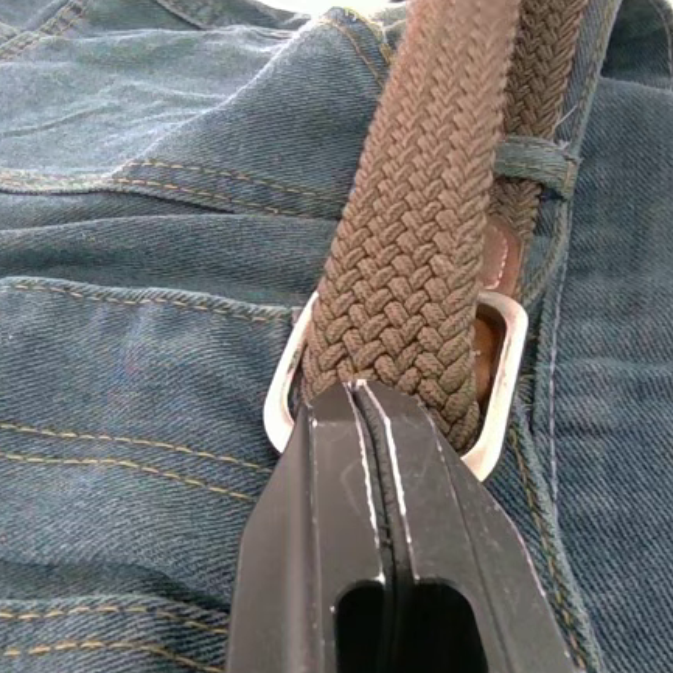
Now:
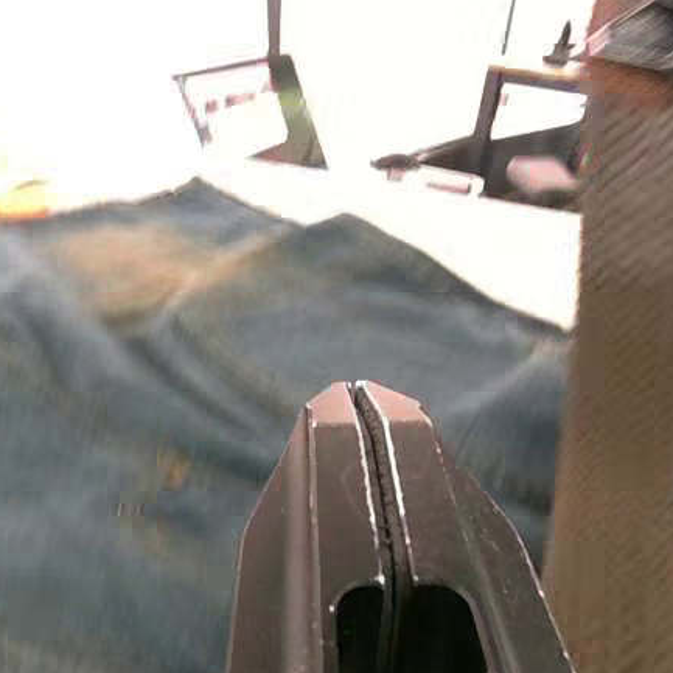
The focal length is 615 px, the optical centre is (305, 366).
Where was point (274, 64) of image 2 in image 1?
out of view
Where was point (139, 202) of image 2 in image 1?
out of view
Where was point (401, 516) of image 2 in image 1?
on the gripper
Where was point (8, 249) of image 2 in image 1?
out of view
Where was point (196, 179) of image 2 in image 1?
out of view
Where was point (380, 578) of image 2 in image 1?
on the gripper
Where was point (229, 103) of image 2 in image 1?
out of view
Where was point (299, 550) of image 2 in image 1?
on the gripper
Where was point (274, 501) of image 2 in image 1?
on the gripper
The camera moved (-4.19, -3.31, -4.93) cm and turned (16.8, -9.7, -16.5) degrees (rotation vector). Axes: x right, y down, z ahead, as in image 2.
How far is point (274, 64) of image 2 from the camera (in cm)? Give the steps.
In image 1: out of view, so can't triangulate
Estimated depth ≈ 108.9 cm
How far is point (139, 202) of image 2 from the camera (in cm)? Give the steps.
In image 1: out of view, so can't triangulate
Estimated depth ≈ 49.5 cm
